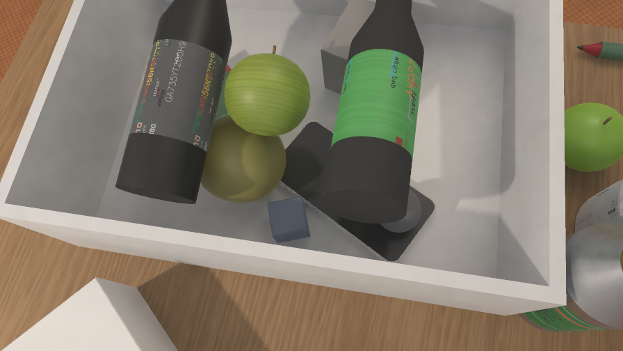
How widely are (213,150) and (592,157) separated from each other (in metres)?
0.32

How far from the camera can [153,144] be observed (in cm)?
33.3

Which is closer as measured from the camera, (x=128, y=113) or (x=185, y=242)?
(x=185, y=242)

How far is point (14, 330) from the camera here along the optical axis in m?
0.43

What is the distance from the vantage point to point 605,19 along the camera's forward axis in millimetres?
1243

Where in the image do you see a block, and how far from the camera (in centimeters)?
[288,219], 40.7 centimeters

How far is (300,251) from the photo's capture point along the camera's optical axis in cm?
31.0

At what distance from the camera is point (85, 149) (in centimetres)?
42.7

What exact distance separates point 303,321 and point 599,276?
233 mm

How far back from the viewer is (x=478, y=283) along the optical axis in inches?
11.55

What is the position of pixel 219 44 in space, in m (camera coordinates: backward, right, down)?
(-0.365, -0.073, -0.103)

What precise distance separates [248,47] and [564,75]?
0.33 meters

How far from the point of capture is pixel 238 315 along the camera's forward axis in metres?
0.42

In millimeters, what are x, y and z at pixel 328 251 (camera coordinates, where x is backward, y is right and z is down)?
(-426, 16, 70)

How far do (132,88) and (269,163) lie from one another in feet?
0.67

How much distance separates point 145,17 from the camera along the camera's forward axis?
500mm

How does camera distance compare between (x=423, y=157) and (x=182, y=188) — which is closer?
(x=182, y=188)
